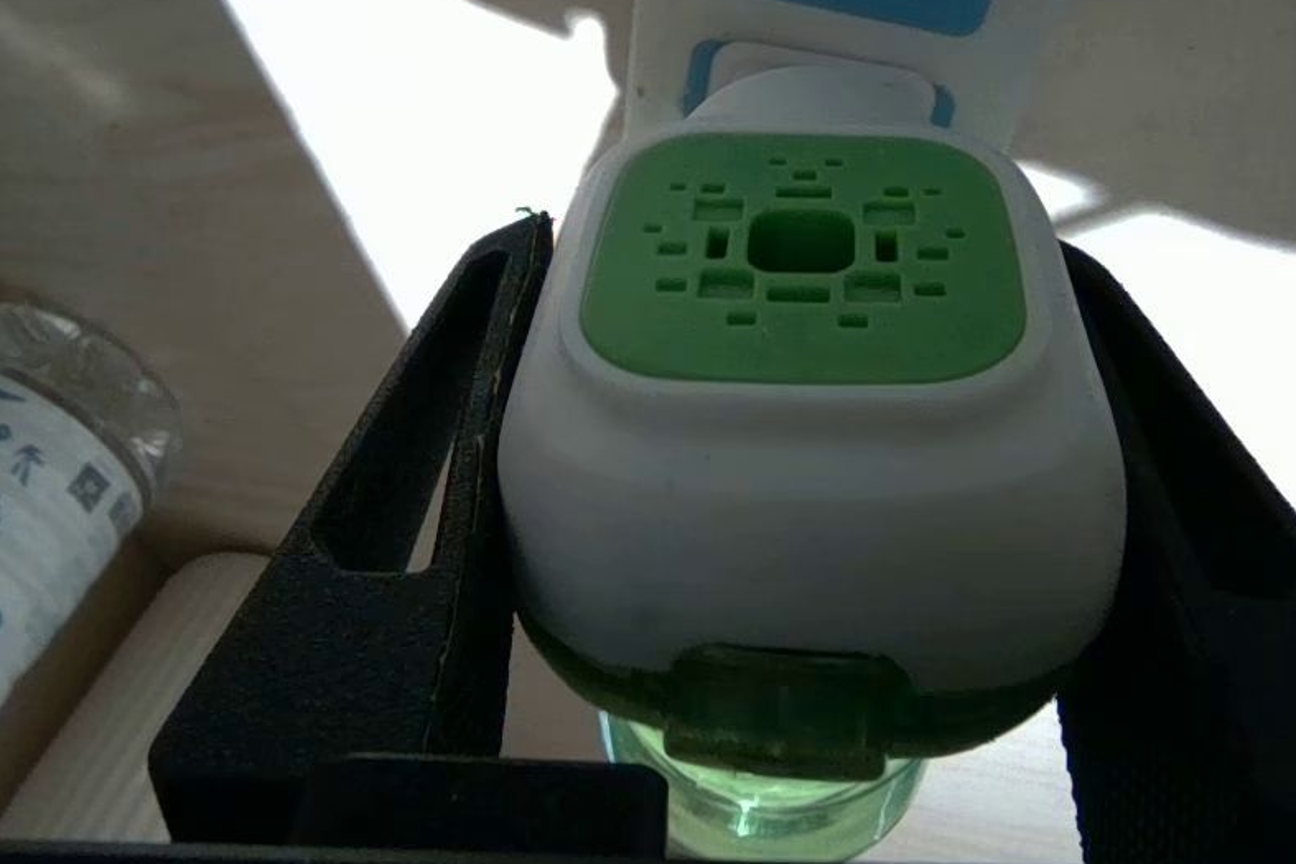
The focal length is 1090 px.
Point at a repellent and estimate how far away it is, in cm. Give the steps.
Pixel: (807, 376)
Edge pixels: (536, 645), (1061, 264)
Apparent span = √((1061 - 536)² + (645 - 264)²) = 649 px
Actual span ≈ 5.1 cm
Depth = focal length × actual span / apparent span = 1090 × 5.1 / 649 = 8.6 cm
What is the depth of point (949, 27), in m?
0.116
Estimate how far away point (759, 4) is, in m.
0.119
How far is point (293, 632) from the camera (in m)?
0.073
